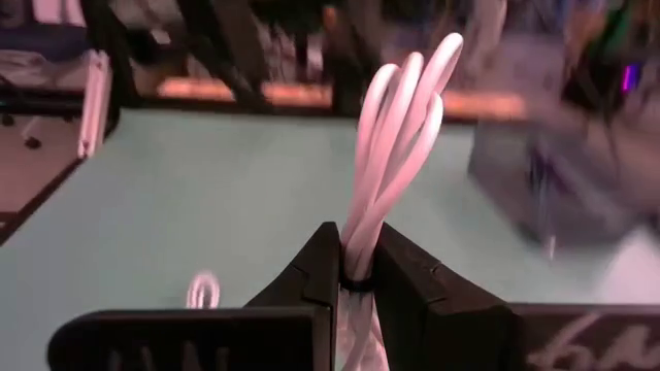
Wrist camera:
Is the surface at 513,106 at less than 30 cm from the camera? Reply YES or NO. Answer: NO
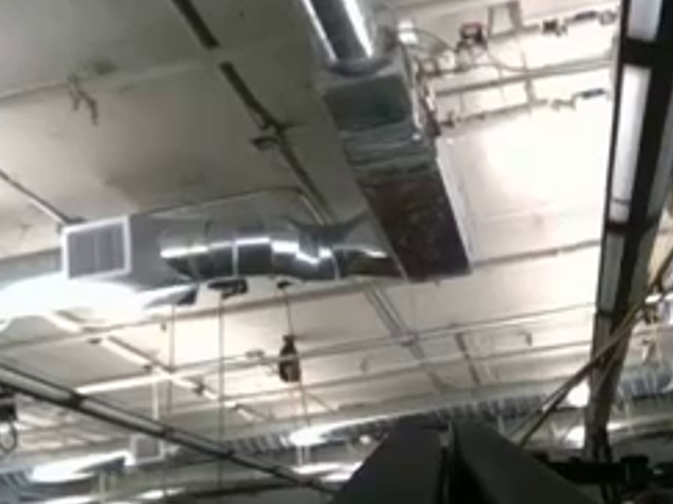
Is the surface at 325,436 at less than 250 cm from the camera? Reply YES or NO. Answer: NO
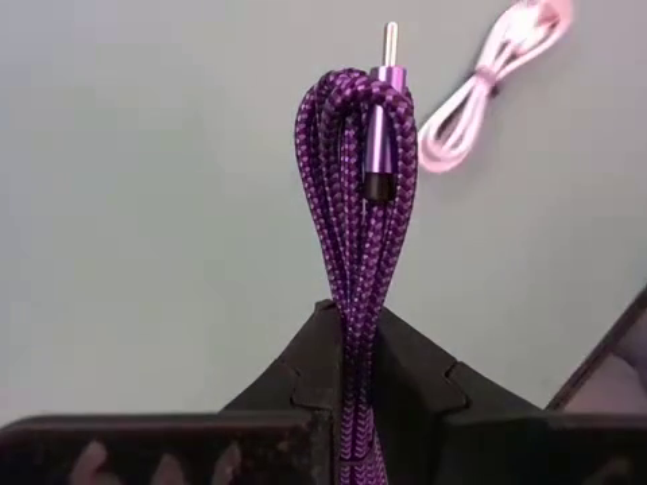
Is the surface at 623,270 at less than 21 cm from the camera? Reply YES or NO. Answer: NO
